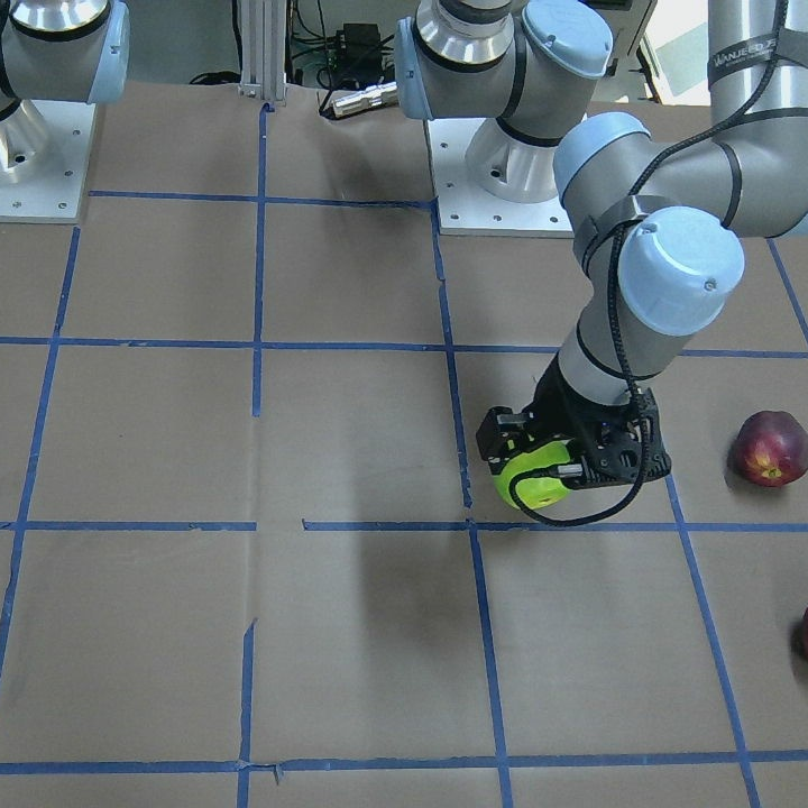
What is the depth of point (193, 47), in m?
2.288
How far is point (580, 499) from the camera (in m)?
0.890
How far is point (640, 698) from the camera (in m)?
0.780
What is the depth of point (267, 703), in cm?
76.4
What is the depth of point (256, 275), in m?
1.028
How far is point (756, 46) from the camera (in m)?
0.580
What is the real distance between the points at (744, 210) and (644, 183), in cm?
9.1
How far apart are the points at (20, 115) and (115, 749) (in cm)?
78.8
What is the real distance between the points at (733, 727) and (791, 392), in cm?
43.3
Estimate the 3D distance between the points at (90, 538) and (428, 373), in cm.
43.9
